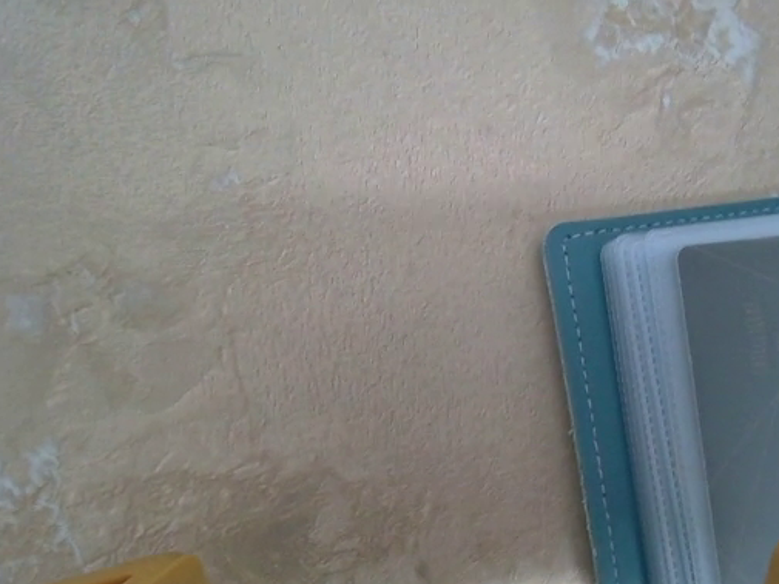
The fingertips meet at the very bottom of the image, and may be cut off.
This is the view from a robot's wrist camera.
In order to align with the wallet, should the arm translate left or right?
Pretty sure it's right.
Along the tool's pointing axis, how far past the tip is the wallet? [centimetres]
4.1 cm in the pointing direction.
